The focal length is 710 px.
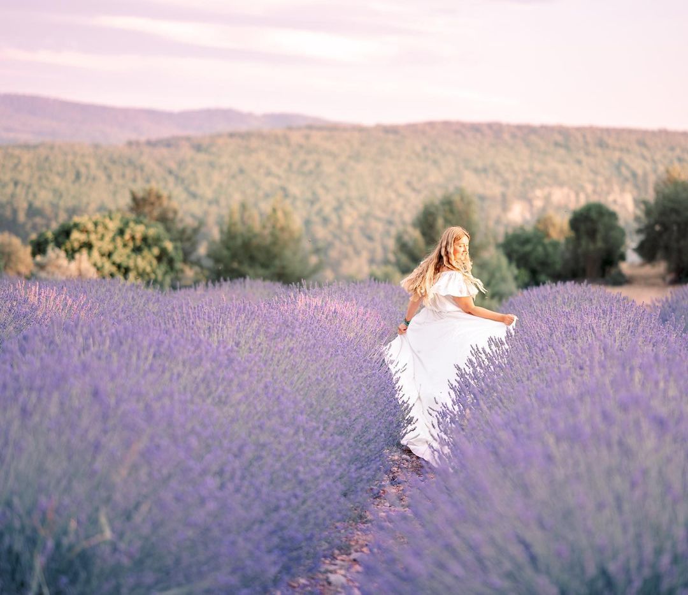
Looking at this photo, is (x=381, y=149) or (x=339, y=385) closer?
(x=339, y=385)

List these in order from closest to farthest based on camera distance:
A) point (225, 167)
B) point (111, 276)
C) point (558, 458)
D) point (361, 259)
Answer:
point (558, 458) < point (111, 276) < point (361, 259) < point (225, 167)

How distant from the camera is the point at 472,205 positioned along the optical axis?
25.5m

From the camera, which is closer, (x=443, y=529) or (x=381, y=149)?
(x=443, y=529)

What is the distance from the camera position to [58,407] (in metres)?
2.14

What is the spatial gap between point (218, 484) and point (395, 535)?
75cm

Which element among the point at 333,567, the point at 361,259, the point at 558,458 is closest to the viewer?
the point at 558,458

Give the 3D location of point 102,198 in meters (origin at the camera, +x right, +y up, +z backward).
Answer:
(-17.93, 7.39, -53.00)

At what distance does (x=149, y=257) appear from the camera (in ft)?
53.8

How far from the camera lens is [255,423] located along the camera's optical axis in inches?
95.4

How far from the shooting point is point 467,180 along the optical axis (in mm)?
68562

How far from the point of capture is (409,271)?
25.3 meters

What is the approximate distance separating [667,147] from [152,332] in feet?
205

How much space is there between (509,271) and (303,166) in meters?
54.9

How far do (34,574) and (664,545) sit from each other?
5.06 ft

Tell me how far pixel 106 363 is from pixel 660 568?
1.87 meters

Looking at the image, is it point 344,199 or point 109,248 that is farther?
point 344,199

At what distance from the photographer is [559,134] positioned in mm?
74625

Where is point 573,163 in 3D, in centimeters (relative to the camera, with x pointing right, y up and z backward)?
(2201, 1286, -6850)

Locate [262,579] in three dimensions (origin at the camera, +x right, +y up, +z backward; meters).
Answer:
(-0.25, -0.84, -2.14)

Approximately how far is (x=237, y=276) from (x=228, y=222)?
96.5 inches

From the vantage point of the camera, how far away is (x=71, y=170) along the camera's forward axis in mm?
57406

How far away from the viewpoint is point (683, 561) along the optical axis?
1659 millimetres
